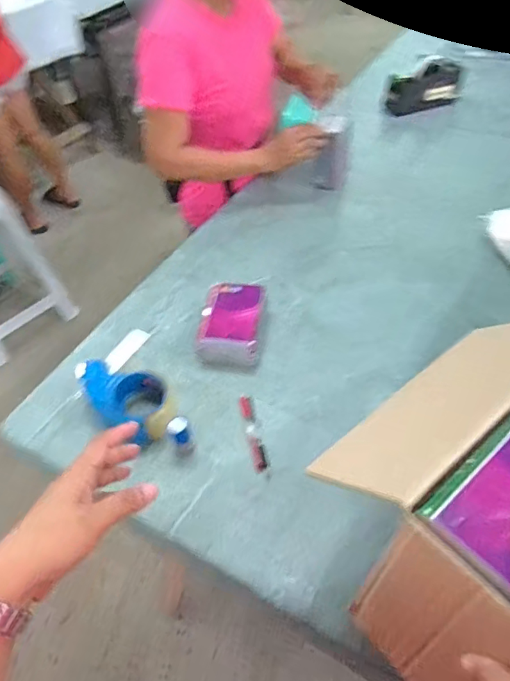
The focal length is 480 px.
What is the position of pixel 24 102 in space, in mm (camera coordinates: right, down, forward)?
(-1063, -1095, 2229)

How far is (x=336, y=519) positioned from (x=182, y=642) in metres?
0.912

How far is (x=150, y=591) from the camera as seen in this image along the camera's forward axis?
1315mm

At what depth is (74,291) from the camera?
240.7 cm

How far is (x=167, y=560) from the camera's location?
1.343 m

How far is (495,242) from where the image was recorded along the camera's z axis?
2.968ft

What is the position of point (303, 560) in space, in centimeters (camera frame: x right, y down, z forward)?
(5.8, 26.4, 58.0)

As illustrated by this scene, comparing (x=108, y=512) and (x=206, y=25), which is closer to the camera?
(x=108, y=512)

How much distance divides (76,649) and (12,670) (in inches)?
6.28

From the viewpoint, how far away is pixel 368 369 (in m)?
0.749

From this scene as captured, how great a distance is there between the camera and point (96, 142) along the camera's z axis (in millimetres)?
2619

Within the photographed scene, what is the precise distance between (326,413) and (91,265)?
201.9cm

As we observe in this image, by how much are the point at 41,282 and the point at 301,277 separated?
139.4 centimetres

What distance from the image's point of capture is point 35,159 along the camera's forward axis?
246.7 cm

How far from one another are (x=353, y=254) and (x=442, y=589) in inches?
28.31

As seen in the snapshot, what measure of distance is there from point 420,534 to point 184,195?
39.63 inches

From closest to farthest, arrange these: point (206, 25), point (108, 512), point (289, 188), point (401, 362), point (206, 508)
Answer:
point (108, 512), point (206, 508), point (401, 362), point (206, 25), point (289, 188)

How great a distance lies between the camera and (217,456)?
680 mm

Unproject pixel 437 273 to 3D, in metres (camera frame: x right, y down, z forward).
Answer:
(0.340, -0.124, 0.898)

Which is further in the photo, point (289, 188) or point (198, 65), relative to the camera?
point (289, 188)

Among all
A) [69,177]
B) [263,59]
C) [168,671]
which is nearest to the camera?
[263,59]

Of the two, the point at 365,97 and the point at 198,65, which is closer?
the point at 198,65

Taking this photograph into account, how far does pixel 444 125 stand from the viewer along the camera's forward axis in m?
1.268
